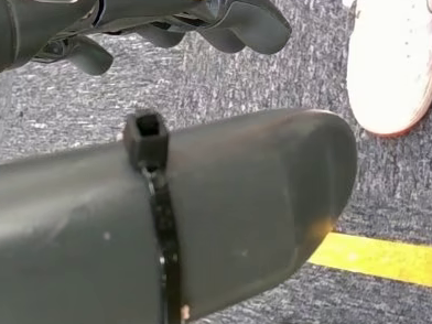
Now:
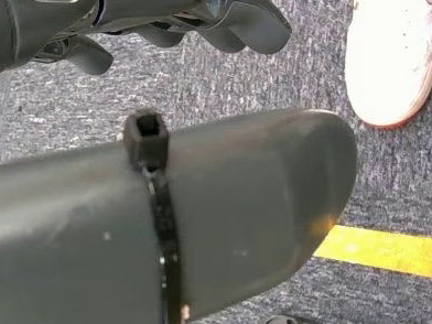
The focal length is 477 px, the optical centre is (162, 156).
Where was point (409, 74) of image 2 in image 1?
[411, 83]
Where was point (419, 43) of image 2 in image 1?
[421, 52]
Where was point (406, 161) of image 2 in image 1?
[408, 170]
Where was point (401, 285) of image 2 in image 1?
[403, 295]
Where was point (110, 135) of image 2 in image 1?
[111, 139]
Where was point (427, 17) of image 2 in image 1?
[429, 25]
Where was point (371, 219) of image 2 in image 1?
[373, 228]
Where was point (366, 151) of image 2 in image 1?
[368, 159]
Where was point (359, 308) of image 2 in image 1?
[361, 317]
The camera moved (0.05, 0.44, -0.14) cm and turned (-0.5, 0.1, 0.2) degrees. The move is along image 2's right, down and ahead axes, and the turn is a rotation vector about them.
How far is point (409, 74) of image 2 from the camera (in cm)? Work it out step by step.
In image 1: (411, 83)
Lens distortion: small
With the camera's turn undone = (411, 83) rotated by (0.5, -0.1, -0.2) degrees = (410, 78)
Parallax in y = 78 - 74 = 4 px, too small to triangulate
Depth by eye ≈ 52.8 cm
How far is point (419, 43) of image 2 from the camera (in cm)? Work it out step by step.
In image 1: (421, 52)
Lens distortion: small
With the camera's turn undone = (421, 52) rotated by (0.5, -0.1, -0.2) degrees = (420, 47)
Parallax in y = 47 - 43 = 4 px, too small to triangulate
Depth by eye ≈ 52.0 cm
